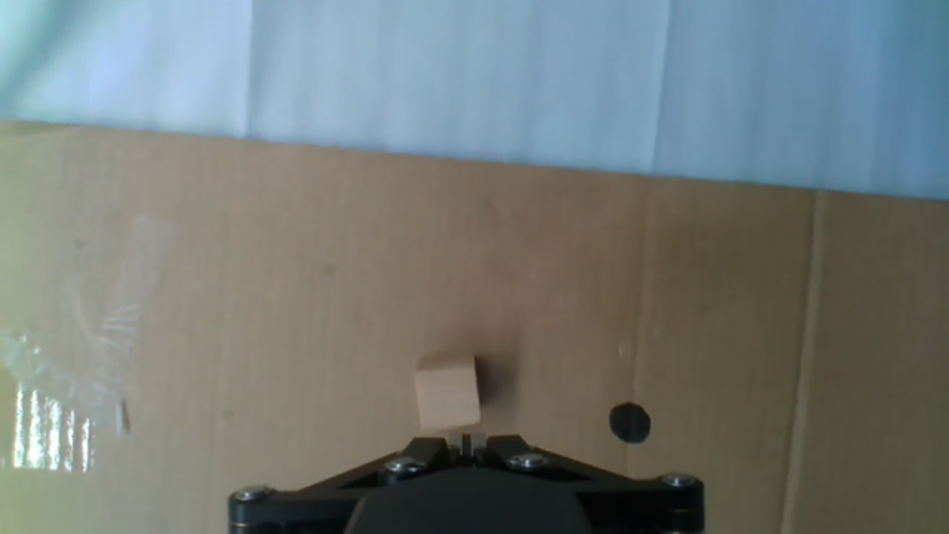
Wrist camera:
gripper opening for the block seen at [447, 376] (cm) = 3.2
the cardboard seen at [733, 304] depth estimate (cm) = 35.6
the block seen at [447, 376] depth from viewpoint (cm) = 35.2
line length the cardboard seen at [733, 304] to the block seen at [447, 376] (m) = 0.156
